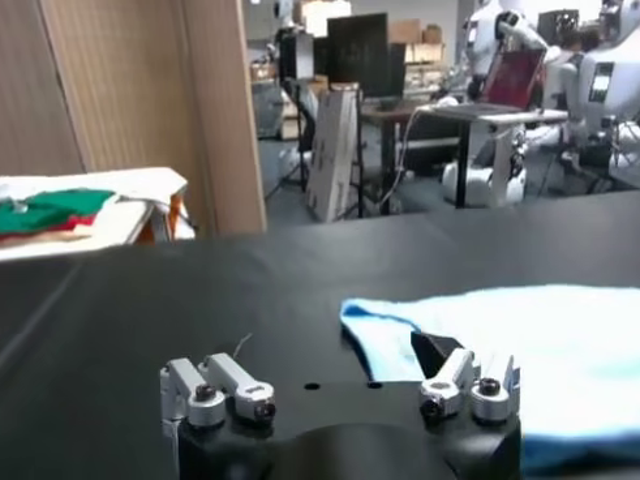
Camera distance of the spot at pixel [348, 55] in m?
The spot at pixel [348, 55] sits 2.15 metres from the camera.

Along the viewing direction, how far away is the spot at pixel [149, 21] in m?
Along the camera's viewing axis, the spot at pixel [149, 21] is 1.62 metres out.

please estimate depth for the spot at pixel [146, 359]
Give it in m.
From the lens, the spot at pixel [146, 359] is about 0.40 metres away.

